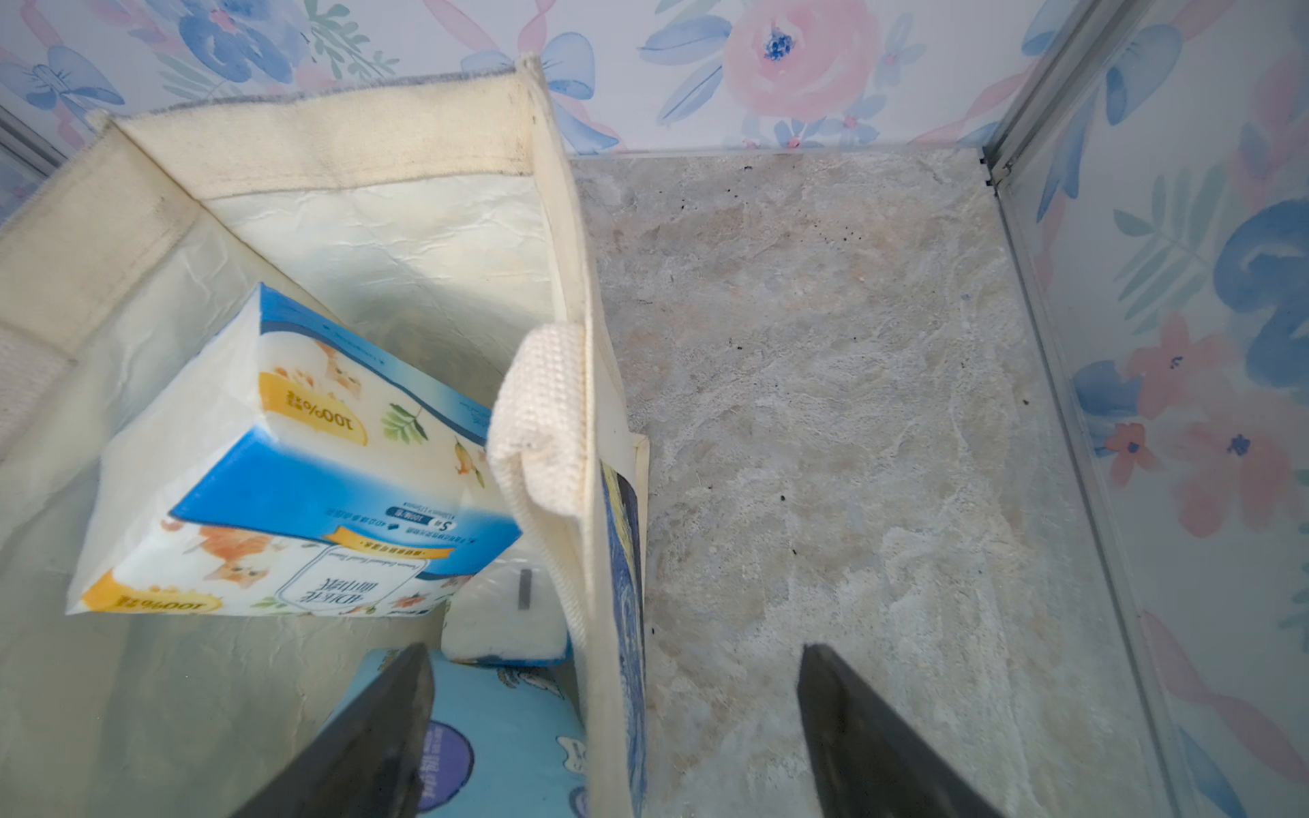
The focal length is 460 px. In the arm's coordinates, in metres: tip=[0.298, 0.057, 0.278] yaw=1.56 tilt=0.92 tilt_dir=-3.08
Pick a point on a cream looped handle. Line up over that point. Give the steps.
Cream looped handle: at (547, 424)
Where the gripper would land: (661, 653)
Offset right in the image: about -0.016 m
Offset up in the image: about 0.045 m
Image right, in the arm's axes = (cos(yaw), sin(yaw)) = (cos(1.56), sin(1.56)) = (0.011, 1.000)
Image up, in the arm's axes = (-sin(yaw), cos(yaw)) = (-1.000, 0.011)
Move = offset right * image right + offset up * image up = -0.016 * (0.011, 1.000) + 0.045 * (-1.000, 0.011) = (-0.045, -0.016) m
New position = tip + move = (0.298, 0.057) + (-0.045, -0.016) = (0.253, 0.041) m
Length of the move = sqrt((-0.045)^2 + (-0.016)^2) = 0.048 m
Lined up already (within 0.02 m)? 0.048 >= 0.02, so no
